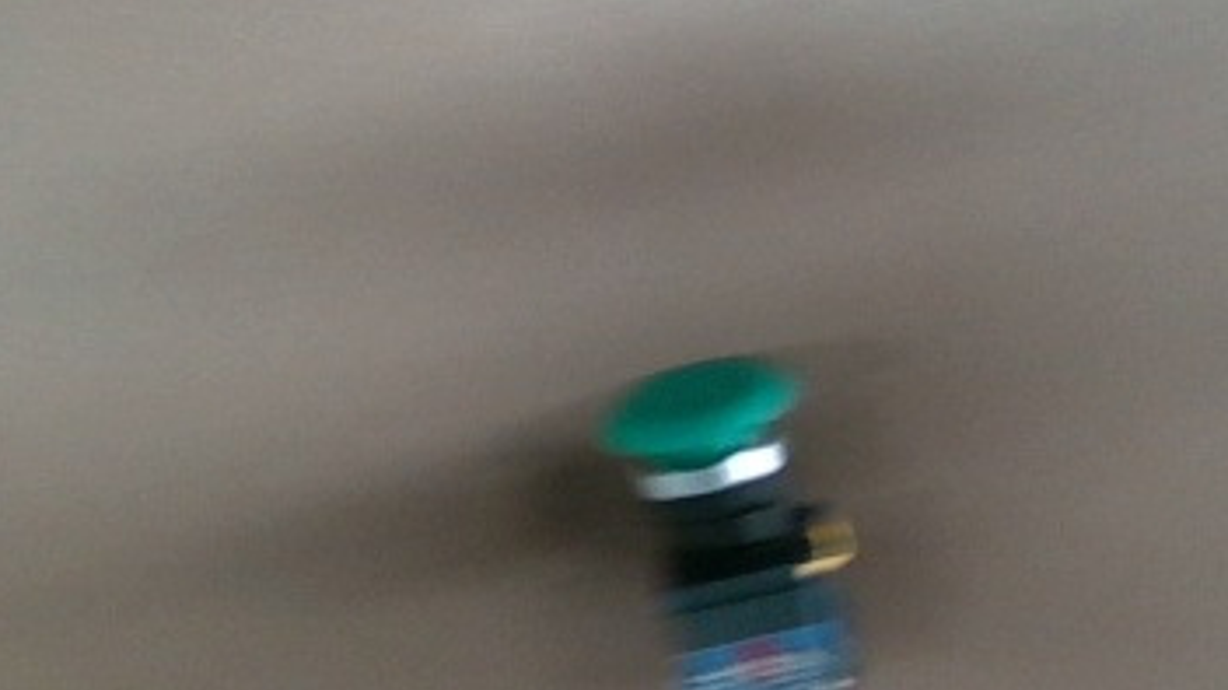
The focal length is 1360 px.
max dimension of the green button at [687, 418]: 4.3 cm
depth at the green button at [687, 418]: 27.8 cm
